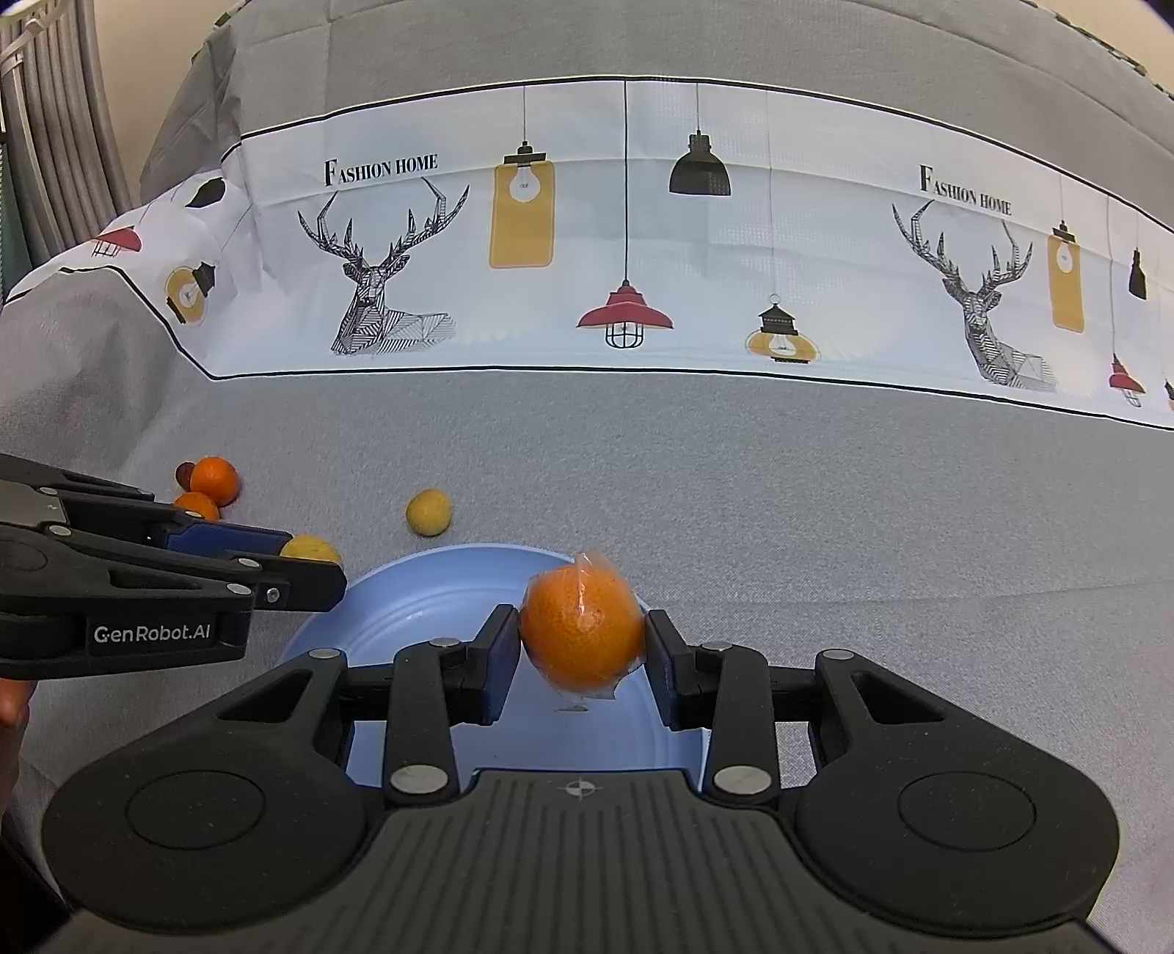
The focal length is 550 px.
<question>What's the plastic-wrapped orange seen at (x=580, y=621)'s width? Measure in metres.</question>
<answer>about 0.031 metres</answer>
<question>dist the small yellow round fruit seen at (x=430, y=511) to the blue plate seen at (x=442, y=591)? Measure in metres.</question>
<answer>about 0.058 metres</answer>
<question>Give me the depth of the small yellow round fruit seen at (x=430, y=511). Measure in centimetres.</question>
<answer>about 31.4 centimetres</answer>
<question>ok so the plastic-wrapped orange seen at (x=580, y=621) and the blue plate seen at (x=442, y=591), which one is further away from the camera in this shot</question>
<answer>the blue plate</answer>
